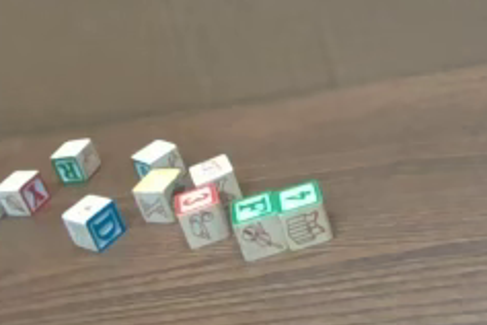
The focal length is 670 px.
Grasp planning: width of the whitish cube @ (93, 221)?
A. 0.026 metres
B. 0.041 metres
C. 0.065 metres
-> B
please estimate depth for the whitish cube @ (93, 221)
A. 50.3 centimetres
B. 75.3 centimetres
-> A
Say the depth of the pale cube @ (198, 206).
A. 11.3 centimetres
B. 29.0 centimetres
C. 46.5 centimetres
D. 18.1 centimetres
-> C
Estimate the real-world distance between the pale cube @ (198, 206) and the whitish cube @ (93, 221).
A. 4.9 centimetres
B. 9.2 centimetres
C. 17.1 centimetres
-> B
